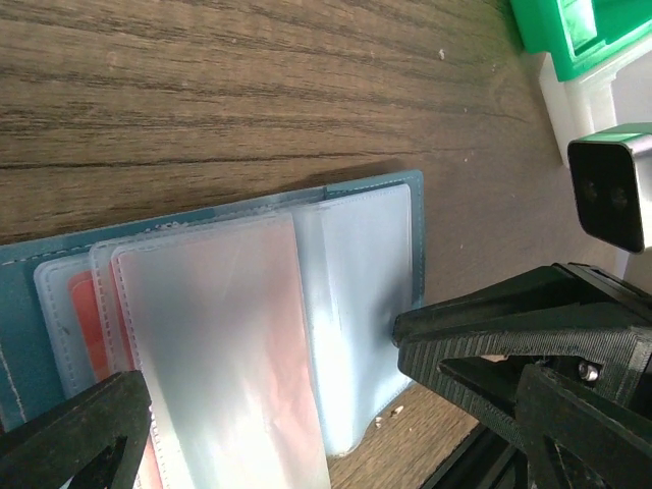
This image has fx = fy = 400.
Between the spot at pixel x=236, y=116 and the red-tinted credit card at pixel x=84, y=324, which is further from where the shot was taken? Answer in a sentence.
Of the red-tinted credit card at pixel x=84, y=324 and the spot at pixel x=236, y=116, the more remote from the camera is the spot at pixel x=236, y=116.
What distance separates the sleeves at pixel x=219, y=346 from the camera in centimetres? Answer in a sentence.
The distance from the camera to the sleeves at pixel x=219, y=346 is 11.1 centimetres.
is the spot at pixel x=412, y=182 more distant from the lens than the spot at pixel x=210, y=276
yes
What's the range from the camera to the spot at pixel x=605, y=50 in centimetres? Answer in a sentence.
The picture puts the spot at pixel x=605, y=50 at a depth of 24.0 centimetres.
